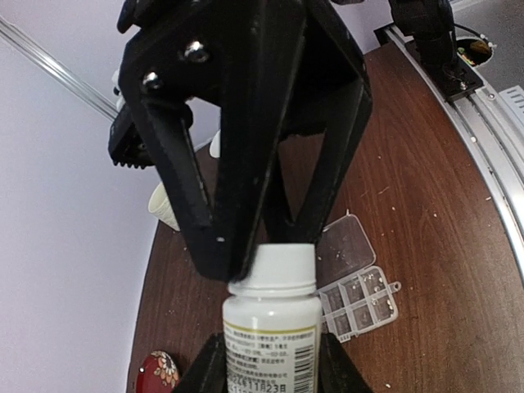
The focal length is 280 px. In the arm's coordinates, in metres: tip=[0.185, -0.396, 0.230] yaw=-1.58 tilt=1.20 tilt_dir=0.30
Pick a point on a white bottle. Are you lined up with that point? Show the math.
White bottle: pixel (273, 311)
Where the gripper would land if lowered vertically: (272, 347)
Offset right in the picture ≈ 0.019 m
Offset up in the picture ≈ 0.006 m
Picture right, in the arm's axes = (cos(yaw), sin(yaw)) = (cos(-1.58), sin(-1.58)) = (-0.009, -1.000)
Picture up, in the arm's axes = (-sin(yaw), cos(yaw)) = (1.000, -0.009)
Move = offset right × picture right + offset up × picture up = 0.019 × (-0.009, -1.000) + 0.006 × (1.000, -0.009) = (0.006, -0.019) m
Goal = tip + move = (0.185, -0.396) + (0.006, -0.019) = (0.191, -0.415) m
Length of the move = √(0.006² + (-0.019)²) = 0.01992 m
Lined up (within 0.02 m)? 0.01992 < 0.02, so yes
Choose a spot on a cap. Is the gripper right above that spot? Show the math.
Cap: pixel (282, 269)
Where the gripper would land if lowered vertically: (272, 347)
Offset right in the picture ≈ 0.023 m
Offset up in the picture ≈ 0.017 m
Picture right, in the arm's axes = (cos(yaw), sin(yaw)) = (cos(-1.58), sin(-1.58)) = (-0.009, -1.000)
Picture up, in the arm's axes = (-sin(yaw), cos(yaw)) = (1.000, -0.009)
Move = offset right × picture right + offset up × picture up = 0.023 × (-0.009, -1.000) + 0.017 × (1.000, -0.009) = (0.017, -0.023) m
Goal = tip + move = (0.185, -0.396) + (0.017, -0.023) = (0.202, -0.419) m
Length of the move = √(0.017² + (-0.023)²) = 0.029 m
Lined up (within 0.02 m)? 0.029 ≥ 0.02, so no
